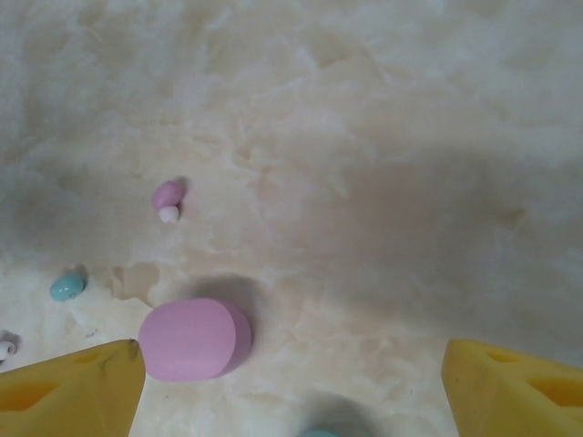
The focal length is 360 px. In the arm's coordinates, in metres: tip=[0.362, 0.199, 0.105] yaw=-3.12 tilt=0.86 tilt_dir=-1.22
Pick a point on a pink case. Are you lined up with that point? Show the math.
Pink case: at (193, 339)
Where the gripper would land, going straight down: (358, 354)
Offset right in the picture ~ -0.078 m
Offset up in the picture ~ 0.008 m
Picture right, in the arm's axes = (cos(yaw), sin(yaw)) = (cos(-3.12), sin(-3.12)) = (-1.000, -0.022)
Picture up, in the arm's axes = (-sin(yaw), cos(yaw)) = (0.022, -1.000)
Move = offset right * picture right + offset up * picture up = -0.078 * (-1.000, -0.022) + 0.008 * (0.022, -1.000) = (0.078, -0.006) m
Target = tip + move = (0.362, 0.199) + (0.078, -0.006) = (0.440, 0.193) m
Length of the move = sqrt(0.078**2 + (-0.006)**2) = 0.078 m
Lined up (within 0.02 m)? 0.078 >= 0.02, so no
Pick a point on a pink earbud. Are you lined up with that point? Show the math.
Pink earbud: at (168, 194)
Where the gripper would land, going straight down: (358, 354)
Offset right in the picture ~ -0.113 m
Offset up in the picture ~ 0.096 m
Picture right, in the arm's axes = (cos(yaw), sin(yaw)) = (cos(-3.12), sin(-3.12)) = (-1.000, -0.022)
Picture up, in the arm's axes = (-sin(yaw), cos(yaw)) = (0.022, -1.000)
Move = offset right * picture right + offset up * picture up = -0.113 * (-1.000, -0.022) + 0.096 * (0.022, -1.000) = (0.115, -0.094) m
Target = tip + move = (0.362, 0.199) + (0.115, -0.094) = (0.477, 0.105) m
Length of the move = sqrt(0.115**2 + (-0.094)**2) = 0.149 m
Lined up (within 0.02 m)? 0.149 >= 0.02, so no
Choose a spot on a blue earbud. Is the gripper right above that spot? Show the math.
Blue earbud: at (66, 288)
Where the gripper would land, going straight down: (358, 354)
Offset right in the picture ~ -0.189 m
Offset up in the picture ~ 0.041 m
Picture right, in the arm's axes = (cos(yaw), sin(yaw)) = (cos(-3.12), sin(-3.12)) = (-1.000, -0.022)
Picture up, in the arm's axes = (-sin(yaw), cos(yaw)) = (0.022, -1.000)
Move = offset right * picture right + offset up * picture up = -0.189 * (-1.000, -0.022) + 0.041 * (0.022, -1.000) = (0.190, -0.037) m
Target = tip + move = (0.362, 0.199) + (0.190, -0.037) = (0.552, 0.162) m
Length of the move = sqrt(0.190**2 + (-0.037)**2) = 0.194 m
Lined up (within 0.02 m)? 0.194 >= 0.02, so no
